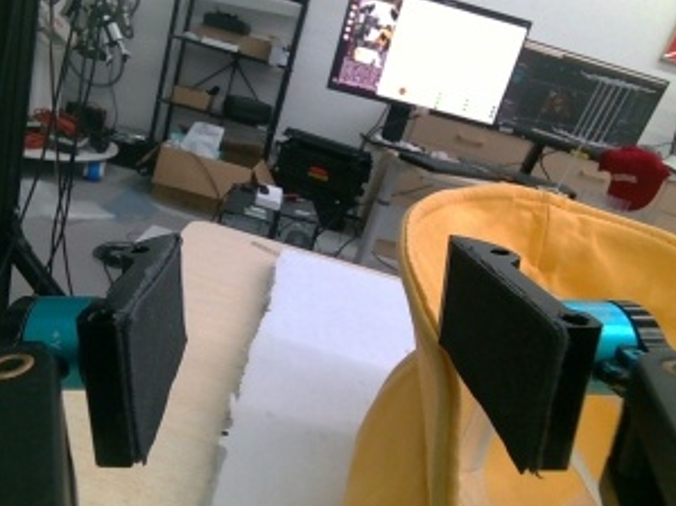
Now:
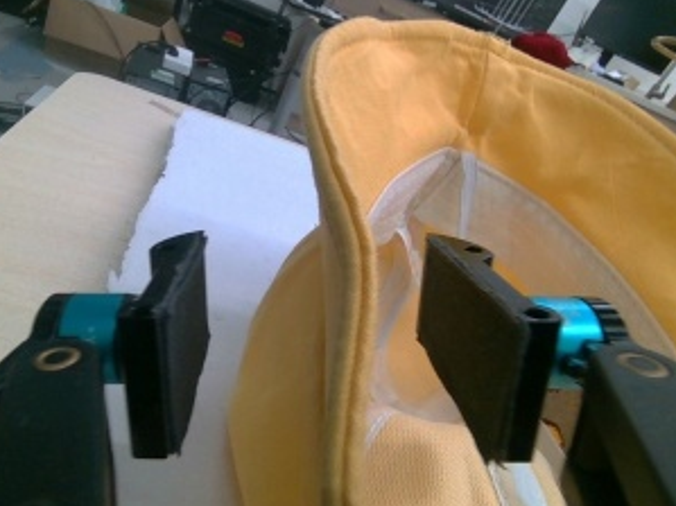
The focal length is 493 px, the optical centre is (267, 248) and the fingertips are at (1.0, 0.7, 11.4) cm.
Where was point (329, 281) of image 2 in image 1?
[426, 393]
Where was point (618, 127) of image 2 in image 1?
out of view
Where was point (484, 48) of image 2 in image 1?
[545, 202]
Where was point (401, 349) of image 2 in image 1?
[497, 472]
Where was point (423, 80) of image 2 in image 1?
[494, 230]
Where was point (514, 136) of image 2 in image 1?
[582, 273]
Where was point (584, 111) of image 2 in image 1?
[647, 251]
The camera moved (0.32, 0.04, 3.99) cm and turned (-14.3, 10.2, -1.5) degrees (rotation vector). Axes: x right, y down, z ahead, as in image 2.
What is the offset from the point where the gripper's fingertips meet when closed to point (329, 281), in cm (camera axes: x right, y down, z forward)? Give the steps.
Match in image 1: (426, 393)
Lens distortion: small, but the shift is too small to rely on once the turn is undone
Depth ≈ 8.3 cm
Right of the camera = (x − centre x) × depth ÷ focal length = (329 − 267) × 8.3 ÷ 493 = 1.0 cm
Down from the camera = (y − centre y) × depth ÷ focal length = (281 − 248) × 8.3 ÷ 493 = 0.6 cm
Offset = (right, down, depth) − fingertips = (1.0, 0.6, 8.3) − (1.0, 0.7, 11.4) = (0.0, -0.1, -3.1) cm
Is that point where the fingertips would close? maybe
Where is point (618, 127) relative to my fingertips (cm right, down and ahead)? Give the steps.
Match in image 1: out of view, so can't triangulate
Depth ≈ 17.8 cm
Right of the camera = (x − centre x) × depth ÷ focal length = (618 − 267) × 17.8 ÷ 493 = 12.7 cm
Down from the camera = (y − centre y) × depth ÷ focal length = (127 − 248) × 17.8 ÷ 493 = -4.4 cm
Offset = (right, down, depth) − fingertips = (12.7, -4.4, 17.8) − (1.0, 0.7, 11.4) = (11.7, -5.1, 6.4) cm
Is that point where the fingertips would close? no
